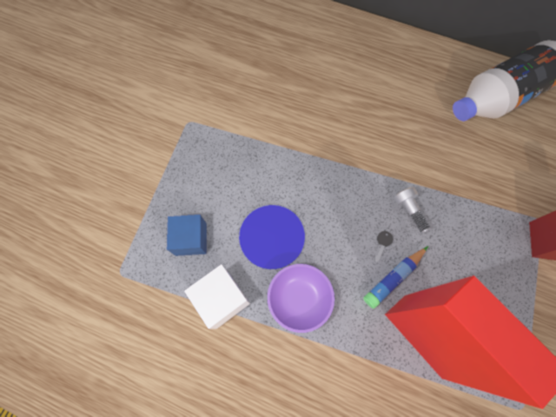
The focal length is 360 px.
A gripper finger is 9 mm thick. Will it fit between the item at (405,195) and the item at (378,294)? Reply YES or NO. YES.
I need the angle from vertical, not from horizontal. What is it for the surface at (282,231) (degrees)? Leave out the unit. 90
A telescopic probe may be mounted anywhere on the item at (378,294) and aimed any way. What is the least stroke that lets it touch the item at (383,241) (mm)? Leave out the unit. 20
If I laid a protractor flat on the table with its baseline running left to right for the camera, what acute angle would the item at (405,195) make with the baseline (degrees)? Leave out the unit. 66
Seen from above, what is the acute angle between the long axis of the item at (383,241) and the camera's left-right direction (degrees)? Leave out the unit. 55
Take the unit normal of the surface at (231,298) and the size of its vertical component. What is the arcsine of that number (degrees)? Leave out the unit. 90
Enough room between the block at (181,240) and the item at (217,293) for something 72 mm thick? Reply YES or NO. NO.
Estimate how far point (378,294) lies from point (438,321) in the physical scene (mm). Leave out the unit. 128
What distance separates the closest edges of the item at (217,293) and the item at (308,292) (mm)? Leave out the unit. 23
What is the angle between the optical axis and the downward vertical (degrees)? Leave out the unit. 19
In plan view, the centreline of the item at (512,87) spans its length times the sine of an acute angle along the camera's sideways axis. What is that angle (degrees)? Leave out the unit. 62
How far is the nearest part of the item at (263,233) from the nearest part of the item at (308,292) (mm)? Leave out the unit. 13
